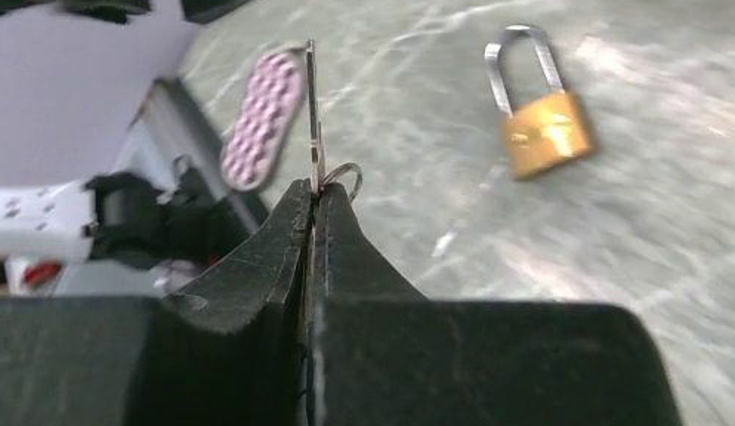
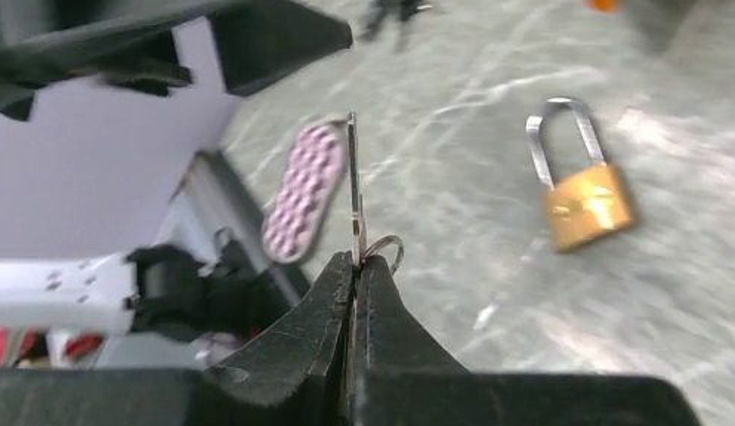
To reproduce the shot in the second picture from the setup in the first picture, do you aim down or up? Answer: up
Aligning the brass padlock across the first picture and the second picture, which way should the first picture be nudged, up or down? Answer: down
